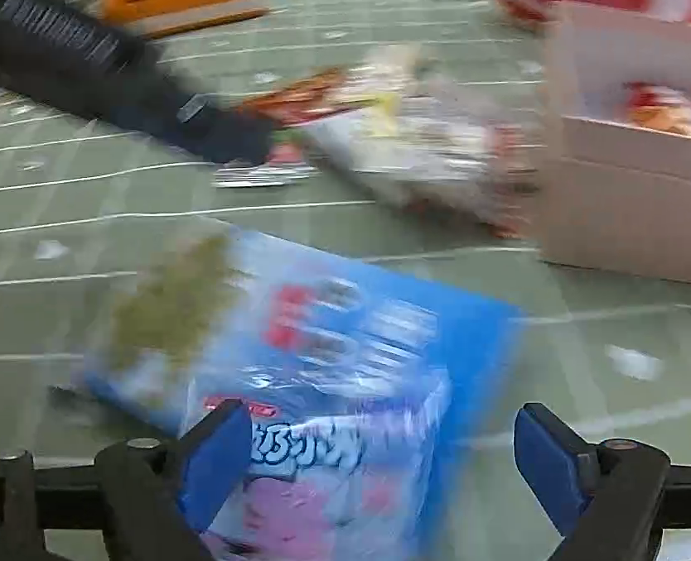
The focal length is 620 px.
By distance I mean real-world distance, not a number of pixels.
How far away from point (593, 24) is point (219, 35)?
1.063ft

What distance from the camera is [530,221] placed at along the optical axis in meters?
0.276

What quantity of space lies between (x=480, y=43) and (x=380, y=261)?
0.988 feet

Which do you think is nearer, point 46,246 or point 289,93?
point 46,246

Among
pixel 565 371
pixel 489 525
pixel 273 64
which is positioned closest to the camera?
pixel 489 525

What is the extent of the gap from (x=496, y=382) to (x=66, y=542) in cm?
14.8

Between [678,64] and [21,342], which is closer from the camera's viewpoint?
[21,342]

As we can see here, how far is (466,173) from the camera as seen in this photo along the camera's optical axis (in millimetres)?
260

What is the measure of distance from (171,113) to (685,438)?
0.193 m

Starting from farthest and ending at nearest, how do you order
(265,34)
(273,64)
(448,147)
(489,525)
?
(265,34) > (273,64) > (448,147) > (489,525)

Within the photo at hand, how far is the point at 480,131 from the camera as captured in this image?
10.98 inches

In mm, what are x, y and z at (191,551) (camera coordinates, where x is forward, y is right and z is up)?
(65, -18, -31)

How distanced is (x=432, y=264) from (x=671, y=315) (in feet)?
0.335

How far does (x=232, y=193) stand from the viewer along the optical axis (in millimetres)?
306

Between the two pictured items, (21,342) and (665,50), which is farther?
(665,50)

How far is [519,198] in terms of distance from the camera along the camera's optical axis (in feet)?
0.953

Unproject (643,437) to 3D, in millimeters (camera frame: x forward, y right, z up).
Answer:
(183, 98, -53)

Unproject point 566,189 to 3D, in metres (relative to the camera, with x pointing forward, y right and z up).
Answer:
(0.231, 0.087, 0.036)

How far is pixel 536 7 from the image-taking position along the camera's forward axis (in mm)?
476

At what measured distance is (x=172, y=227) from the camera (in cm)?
28.6

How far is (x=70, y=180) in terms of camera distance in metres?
0.331

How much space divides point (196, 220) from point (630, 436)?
0.212m

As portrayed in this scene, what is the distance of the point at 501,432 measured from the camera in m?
0.191
